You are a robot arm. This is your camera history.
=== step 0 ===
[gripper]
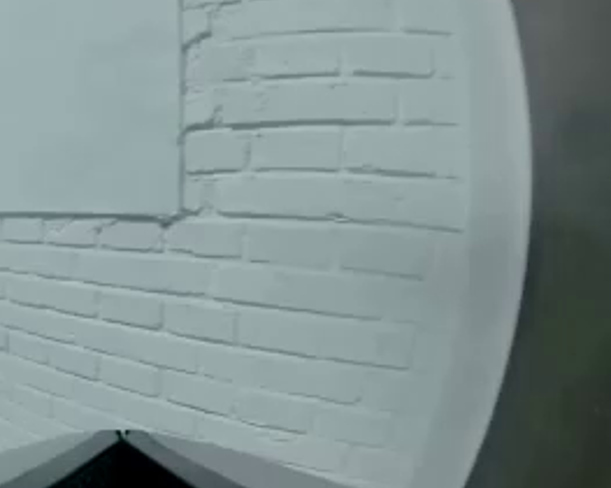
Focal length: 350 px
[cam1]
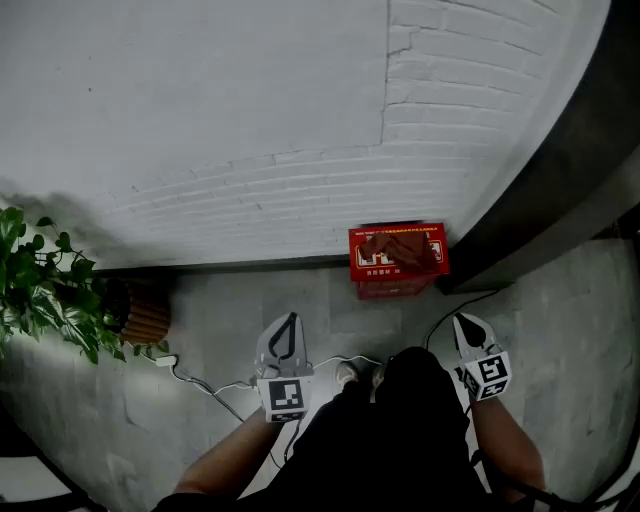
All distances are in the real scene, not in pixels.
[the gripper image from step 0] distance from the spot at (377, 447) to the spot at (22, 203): 68.6 cm
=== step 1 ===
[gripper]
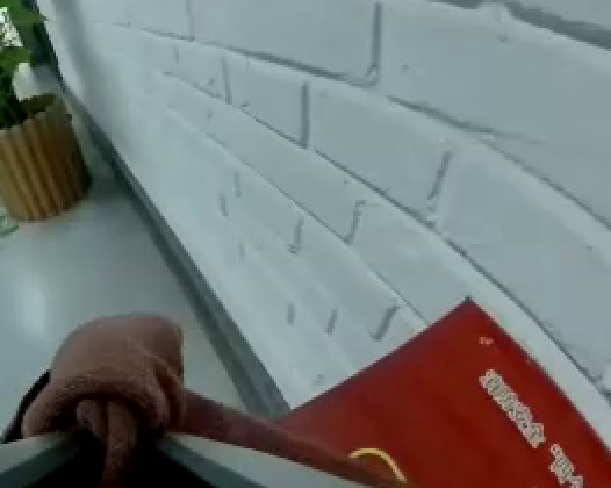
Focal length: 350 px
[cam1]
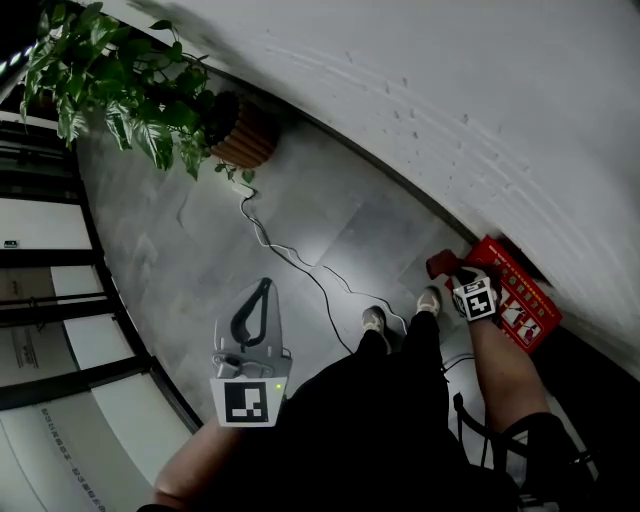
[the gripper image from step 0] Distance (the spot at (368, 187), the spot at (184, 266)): 25.9 cm
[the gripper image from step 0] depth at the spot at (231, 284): 47.2 cm
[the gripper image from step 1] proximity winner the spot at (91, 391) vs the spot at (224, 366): The spot at (91, 391)
